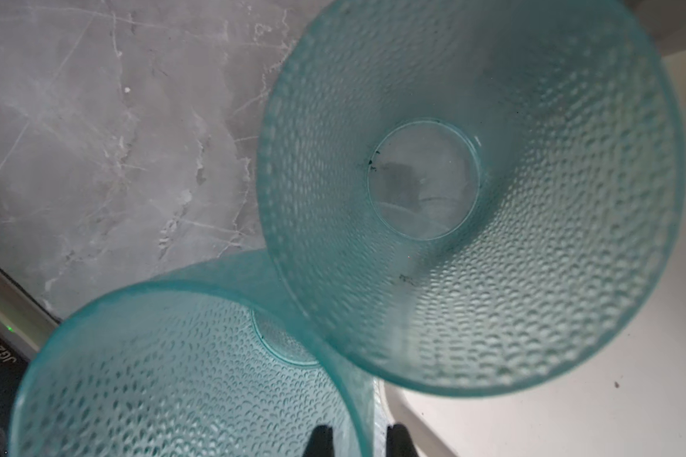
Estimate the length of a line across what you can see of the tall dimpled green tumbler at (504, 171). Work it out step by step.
Physical size ≈ 7.9 cm
Edges: (258, 171), (684, 171)
Size in pixels = 684 - 258 = 426 px
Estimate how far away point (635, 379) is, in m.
0.185
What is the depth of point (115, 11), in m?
0.191
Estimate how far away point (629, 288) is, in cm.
7.5
